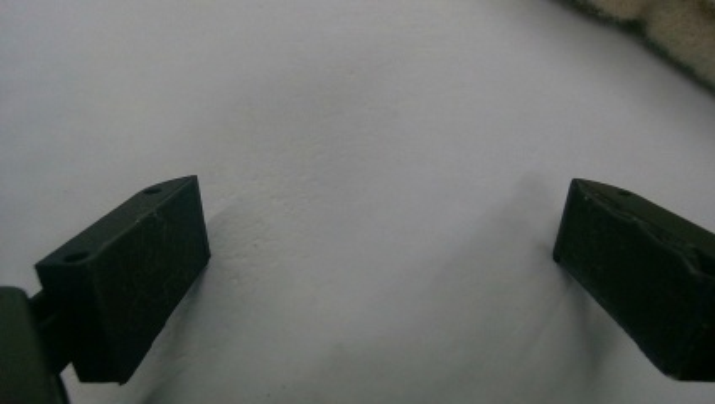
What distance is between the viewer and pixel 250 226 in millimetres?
99

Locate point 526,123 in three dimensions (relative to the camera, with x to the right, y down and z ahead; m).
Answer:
(0.055, -0.025, 0.116)

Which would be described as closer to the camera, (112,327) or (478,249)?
(112,327)

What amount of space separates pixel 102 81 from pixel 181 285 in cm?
8.4

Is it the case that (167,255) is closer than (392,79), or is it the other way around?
(167,255)

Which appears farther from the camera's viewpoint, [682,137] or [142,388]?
[682,137]

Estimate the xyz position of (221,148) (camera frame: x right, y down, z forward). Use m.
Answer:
(-0.040, -0.016, 0.109)

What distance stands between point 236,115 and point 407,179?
0.06m

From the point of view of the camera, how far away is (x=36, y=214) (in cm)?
9.8

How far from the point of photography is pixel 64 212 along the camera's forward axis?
99 mm

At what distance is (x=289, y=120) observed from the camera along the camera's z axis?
0.373 ft

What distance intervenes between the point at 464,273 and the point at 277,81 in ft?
0.27

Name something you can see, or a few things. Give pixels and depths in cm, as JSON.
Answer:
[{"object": "cloth", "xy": [666, 26], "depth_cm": 12.0}]

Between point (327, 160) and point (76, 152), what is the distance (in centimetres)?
7.4

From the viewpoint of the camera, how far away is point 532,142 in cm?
11.4

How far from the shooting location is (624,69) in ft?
0.41

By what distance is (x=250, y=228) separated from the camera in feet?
0.32

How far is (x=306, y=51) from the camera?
0.411 feet
